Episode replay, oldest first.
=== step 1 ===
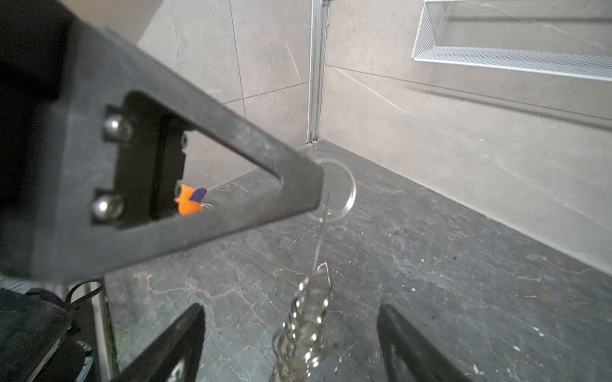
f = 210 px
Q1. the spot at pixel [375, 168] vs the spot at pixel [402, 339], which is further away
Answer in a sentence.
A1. The spot at pixel [375, 168] is the more distant one.

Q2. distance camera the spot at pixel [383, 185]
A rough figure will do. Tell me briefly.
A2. Roughly 593mm from the viewpoint.

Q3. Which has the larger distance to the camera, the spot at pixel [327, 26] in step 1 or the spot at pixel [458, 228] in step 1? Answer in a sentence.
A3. It would be the spot at pixel [327, 26] in step 1.

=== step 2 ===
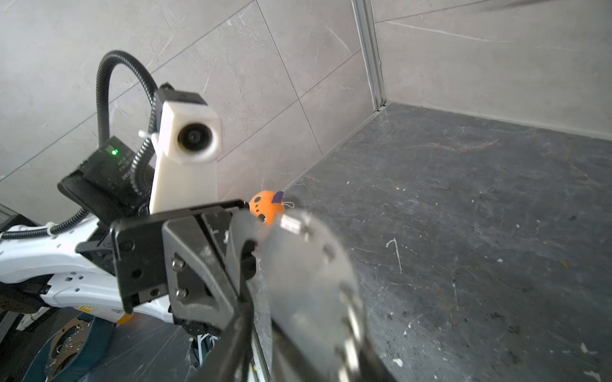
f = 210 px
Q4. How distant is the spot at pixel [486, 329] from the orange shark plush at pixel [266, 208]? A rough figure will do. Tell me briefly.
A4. Around 438mm.

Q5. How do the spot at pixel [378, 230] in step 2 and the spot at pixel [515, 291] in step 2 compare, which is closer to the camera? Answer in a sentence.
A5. The spot at pixel [515, 291] in step 2 is in front.

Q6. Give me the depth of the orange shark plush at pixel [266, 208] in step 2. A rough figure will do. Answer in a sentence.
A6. The orange shark plush at pixel [266, 208] in step 2 sits about 543mm away.

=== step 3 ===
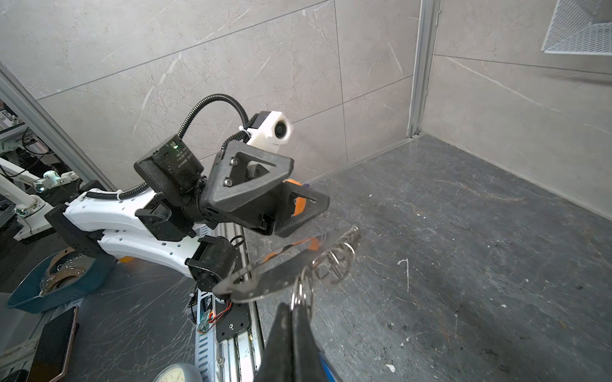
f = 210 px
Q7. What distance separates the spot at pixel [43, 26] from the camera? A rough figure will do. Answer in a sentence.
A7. The camera is 426mm from the spot at pixel [43, 26].

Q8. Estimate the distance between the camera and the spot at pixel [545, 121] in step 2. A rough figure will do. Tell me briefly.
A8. Somewhere near 452mm.

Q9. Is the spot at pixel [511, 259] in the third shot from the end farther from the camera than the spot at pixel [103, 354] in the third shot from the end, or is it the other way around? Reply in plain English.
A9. Probably the spot at pixel [511, 259] in the third shot from the end.

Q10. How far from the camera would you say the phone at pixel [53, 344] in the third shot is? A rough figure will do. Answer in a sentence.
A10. The camera is 481mm from the phone at pixel [53, 344] in the third shot.

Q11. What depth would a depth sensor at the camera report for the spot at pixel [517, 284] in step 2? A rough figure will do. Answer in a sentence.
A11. It's about 311mm away.

